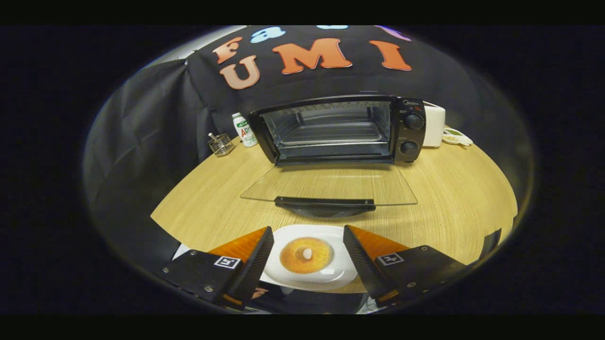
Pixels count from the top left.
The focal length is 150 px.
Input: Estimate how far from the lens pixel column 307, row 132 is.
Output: It's roughly 410 millimeters from the lens.
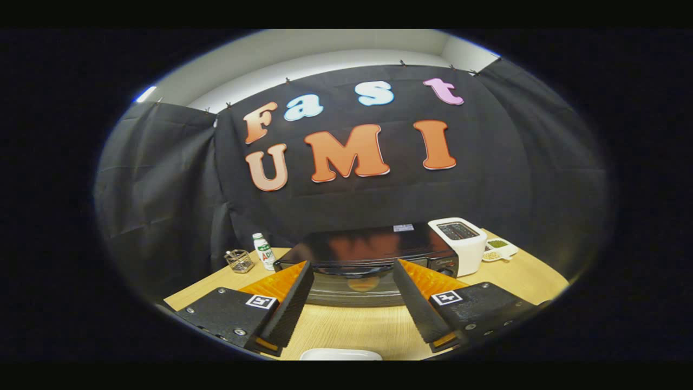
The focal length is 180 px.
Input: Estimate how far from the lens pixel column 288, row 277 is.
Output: It's roughly 114 millimeters from the lens.
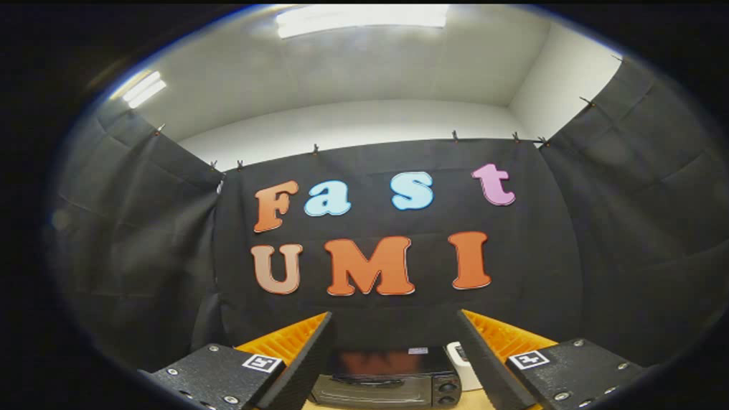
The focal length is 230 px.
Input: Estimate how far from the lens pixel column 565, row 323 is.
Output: It's roughly 597 millimeters from the lens.
